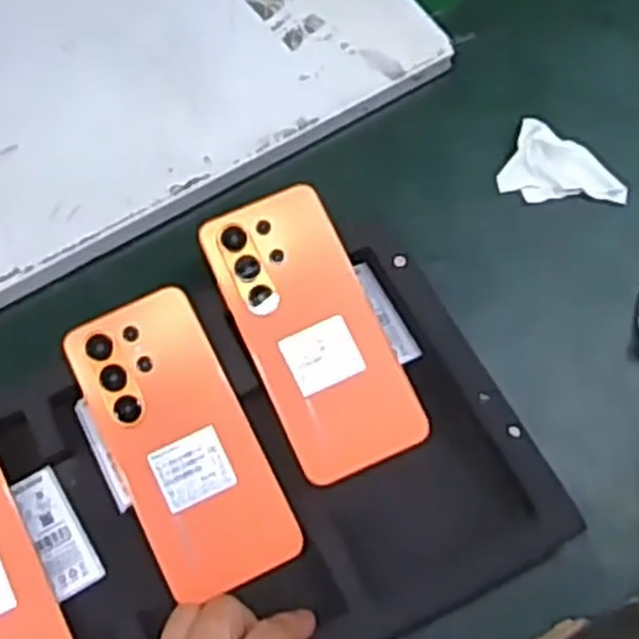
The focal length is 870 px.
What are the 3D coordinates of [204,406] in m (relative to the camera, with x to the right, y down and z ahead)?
(-0.066, 0.049, 0.489)

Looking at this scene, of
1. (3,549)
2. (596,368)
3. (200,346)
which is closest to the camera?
(3,549)

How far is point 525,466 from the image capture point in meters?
0.49

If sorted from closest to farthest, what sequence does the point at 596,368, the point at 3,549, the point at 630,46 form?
the point at 3,549
the point at 596,368
the point at 630,46

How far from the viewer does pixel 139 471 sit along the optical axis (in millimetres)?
475

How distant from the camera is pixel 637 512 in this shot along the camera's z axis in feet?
1.70

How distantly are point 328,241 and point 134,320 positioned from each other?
0.412ft

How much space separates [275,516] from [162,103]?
0.29 meters

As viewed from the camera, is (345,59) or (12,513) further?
(345,59)

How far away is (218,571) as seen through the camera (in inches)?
18.13

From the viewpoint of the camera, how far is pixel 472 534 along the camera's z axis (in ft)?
1.57

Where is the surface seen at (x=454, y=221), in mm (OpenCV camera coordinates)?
(87, -65, 585)

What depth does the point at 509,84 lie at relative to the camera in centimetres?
63.4

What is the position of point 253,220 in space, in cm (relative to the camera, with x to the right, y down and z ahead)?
(-4.0, -5.9, 51.9)

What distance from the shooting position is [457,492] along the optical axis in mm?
491

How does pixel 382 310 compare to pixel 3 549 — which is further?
pixel 382 310

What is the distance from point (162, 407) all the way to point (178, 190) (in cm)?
15.2

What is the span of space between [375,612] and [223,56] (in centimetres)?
38.3

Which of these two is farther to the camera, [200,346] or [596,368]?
[596,368]

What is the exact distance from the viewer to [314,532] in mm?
476

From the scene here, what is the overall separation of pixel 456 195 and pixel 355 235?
7.5cm

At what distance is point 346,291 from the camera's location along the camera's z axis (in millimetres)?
520

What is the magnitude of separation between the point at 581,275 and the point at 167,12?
1.125ft
